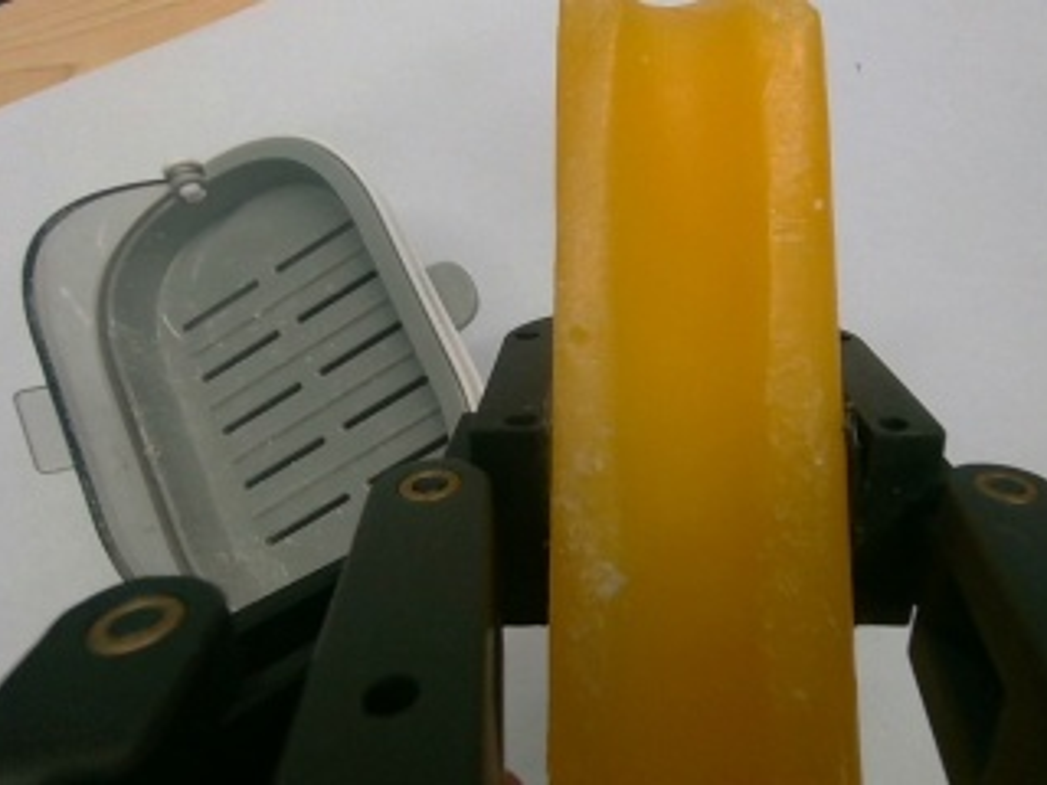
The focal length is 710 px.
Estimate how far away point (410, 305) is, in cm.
17.6
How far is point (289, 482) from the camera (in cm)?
18.4
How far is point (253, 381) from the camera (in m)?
0.190
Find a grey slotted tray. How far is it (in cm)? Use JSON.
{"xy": [292, 377], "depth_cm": 18.8}
